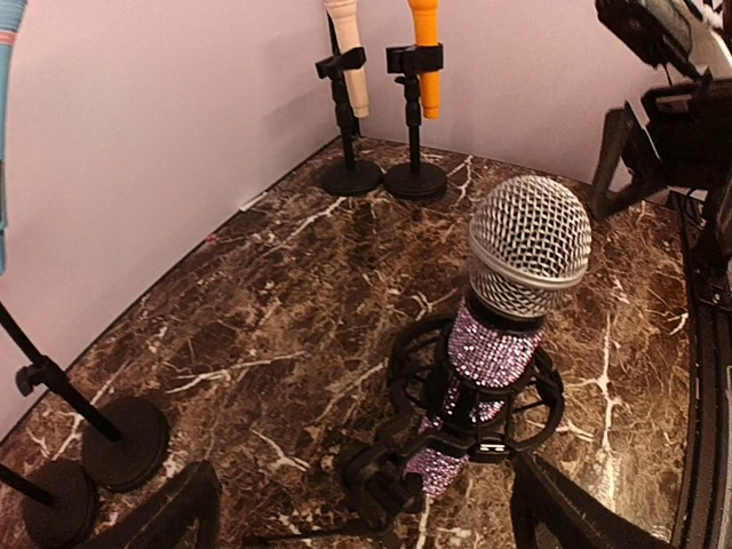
In this image, which is closer: the spot at pixel (293, 121) or the spot at pixel (567, 30)?
(1) the spot at pixel (567, 30)
(2) the spot at pixel (293, 121)
Answer: 1
Check whether the distance from the camera to the spot at pixel (283, 77) exceeds 30 cm.
(1) No
(2) Yes
Answer: 2
Which lies at a shorter distance from the camera: the spot at pixel (41, 101) or the spot at pixel (660, 121)?
(1) the spot at pixel (41, 101)
(2) the spot at pixel (660, 121)
Answer: 2
